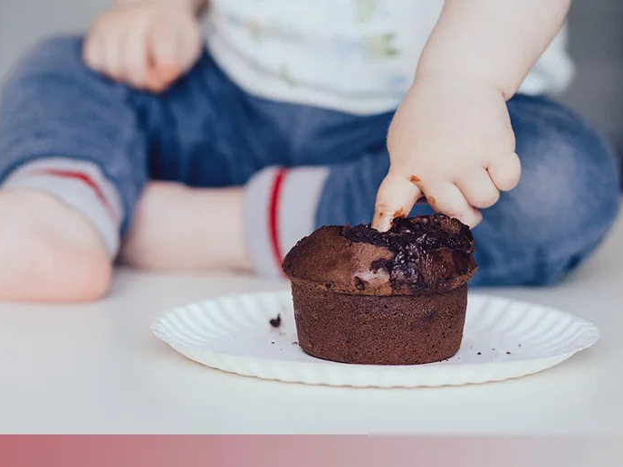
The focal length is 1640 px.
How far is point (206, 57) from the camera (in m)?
0.958
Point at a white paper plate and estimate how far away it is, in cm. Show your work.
Pixel: (282, 360)
Edge pixels: (156, 335), (594, 342)
Size in the image = sqrt((594 - 156)**2 + (342 - 335)**2) = 438 px
Real size ~ 17.9 cm
Distance from the camera = focal length * real size / size in the image = 1640 * 17.9 / 438 = 67.0 cm
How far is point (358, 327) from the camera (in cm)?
64.3
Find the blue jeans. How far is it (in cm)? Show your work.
Pixel: (292, 141)
Edge pixels: (3, 100), (614, 209)
Size in the image = sqrt((614 - 3)**2 + (209 - 100)**2) = 621 px
Real size ~ 33.0 cm
Distance from the camera = focal length * real size / size in the image = 1640 * 33.0 / 621 = 87.1 cm
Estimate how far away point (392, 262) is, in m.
0.633
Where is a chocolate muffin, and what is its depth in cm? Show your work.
Pixel: (383, 290)
Edge pixels: (294, 305), (472, 276)
Size in the image = sqrt((472 - 294)**2 + (305 - 276)**2) = 180 px
Real size ~ 7.1 cm
Distance from the camera = focal length * real size / size in the image = 1640 * 7.1 / 180 = 64.7 cm
